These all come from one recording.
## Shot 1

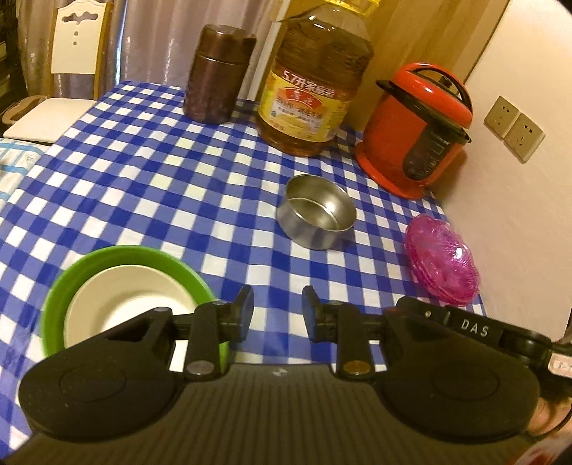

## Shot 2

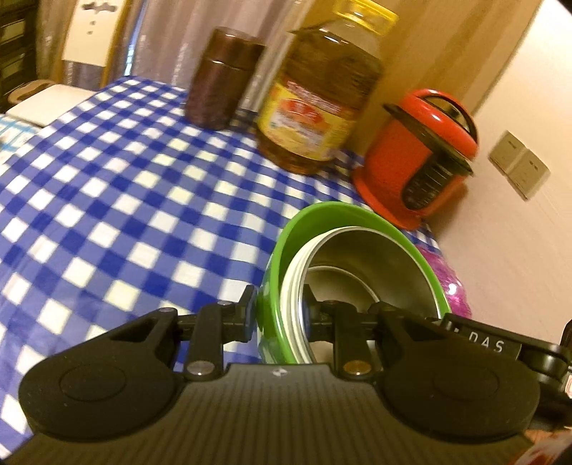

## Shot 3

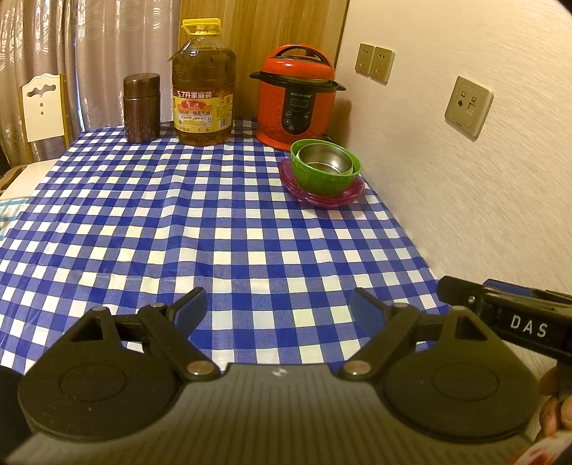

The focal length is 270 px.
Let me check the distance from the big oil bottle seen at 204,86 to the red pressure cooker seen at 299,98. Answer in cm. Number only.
24

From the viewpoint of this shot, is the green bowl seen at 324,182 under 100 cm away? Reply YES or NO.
YES

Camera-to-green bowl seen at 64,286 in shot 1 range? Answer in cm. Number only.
16

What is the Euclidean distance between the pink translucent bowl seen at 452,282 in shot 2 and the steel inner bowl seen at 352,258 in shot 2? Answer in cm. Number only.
36

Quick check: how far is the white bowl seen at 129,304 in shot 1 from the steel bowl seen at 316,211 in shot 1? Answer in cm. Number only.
31

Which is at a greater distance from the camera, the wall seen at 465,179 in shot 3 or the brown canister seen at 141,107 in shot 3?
brown canister

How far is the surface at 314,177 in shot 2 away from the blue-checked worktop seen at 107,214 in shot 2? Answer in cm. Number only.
39

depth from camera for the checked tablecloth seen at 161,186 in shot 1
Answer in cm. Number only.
36

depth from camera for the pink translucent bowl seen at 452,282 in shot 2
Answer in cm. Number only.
40

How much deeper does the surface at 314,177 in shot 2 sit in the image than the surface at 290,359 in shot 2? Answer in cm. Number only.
43

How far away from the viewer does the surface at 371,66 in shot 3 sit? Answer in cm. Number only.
58

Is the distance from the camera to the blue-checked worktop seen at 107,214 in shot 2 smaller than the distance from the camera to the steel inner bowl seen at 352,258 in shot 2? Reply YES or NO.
NO

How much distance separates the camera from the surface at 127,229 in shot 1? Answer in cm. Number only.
29

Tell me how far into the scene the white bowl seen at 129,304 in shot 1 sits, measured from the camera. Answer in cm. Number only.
21

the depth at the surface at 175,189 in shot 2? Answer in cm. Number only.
35

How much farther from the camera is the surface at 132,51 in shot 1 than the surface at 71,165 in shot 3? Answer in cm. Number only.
56

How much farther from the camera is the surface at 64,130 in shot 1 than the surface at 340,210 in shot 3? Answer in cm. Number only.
24

